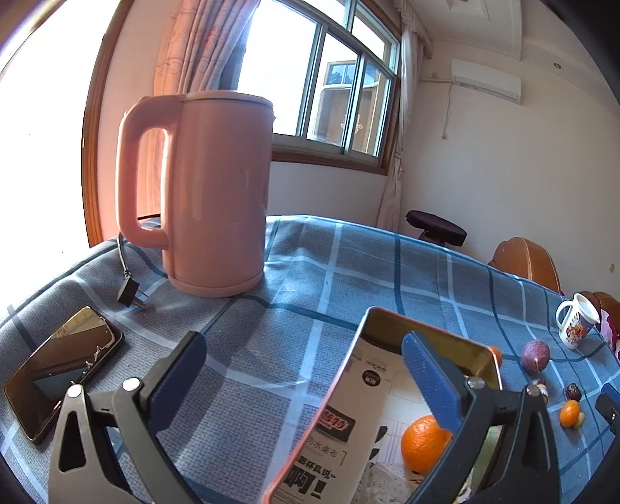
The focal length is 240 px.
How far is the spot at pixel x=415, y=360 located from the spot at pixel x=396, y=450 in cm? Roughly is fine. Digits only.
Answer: 11
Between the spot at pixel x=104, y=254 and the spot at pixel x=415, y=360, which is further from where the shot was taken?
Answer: spot at pixel x=104, y=254
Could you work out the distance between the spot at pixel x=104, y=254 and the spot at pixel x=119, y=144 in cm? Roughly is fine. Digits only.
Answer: 16
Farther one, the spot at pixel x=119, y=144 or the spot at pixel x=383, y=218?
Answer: spot at pixel x=383, y=218
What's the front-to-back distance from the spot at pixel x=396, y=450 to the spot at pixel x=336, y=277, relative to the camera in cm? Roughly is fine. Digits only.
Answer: 21
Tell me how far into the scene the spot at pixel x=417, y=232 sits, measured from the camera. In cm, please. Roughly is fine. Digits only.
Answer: 232
